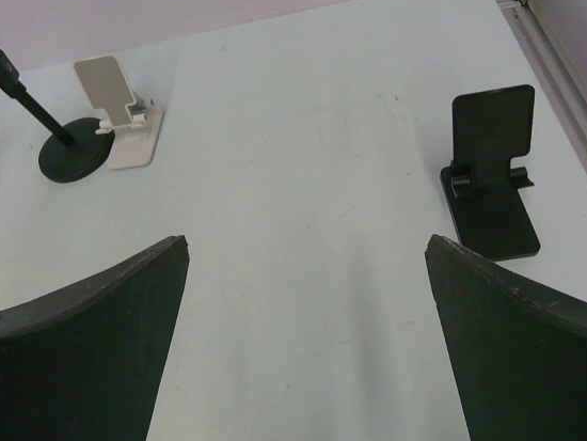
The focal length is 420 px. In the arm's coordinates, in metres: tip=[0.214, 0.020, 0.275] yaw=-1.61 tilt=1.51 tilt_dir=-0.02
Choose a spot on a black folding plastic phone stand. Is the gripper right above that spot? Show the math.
Black folding plastic phone stand: at (492, 120)
Spot straight below the gripper: (372, 389)
Gap right in the picture ~ 0.130 m
Gap up in the picture ~ 0.188 m
Picture right, in the arm's axes = (cos(yaw), sin(yaw)) = (cos(-1.61), sin(-1.61)) = (-0.039, -0.999)
Picture up, in the arm's axes = (-sin(yaw), cos(yaw)) = (0.999, -0.039)
Move = gap right * picture right + gap up * picture up = 0.130 * (-0.039, -0.999) + 0.188 * (0.999, -0.039) = (0.183, -0.137) m
New position = tip + move = (0.214, 0.020) + (0.183, -0.137) = (0.397, -0.117) m
Length of the move = sqrt(0.183**2 + (-0.137)**2) = 0.229 m
Lined up (within 0.02 m)? 0.229 >= 0.02, so no
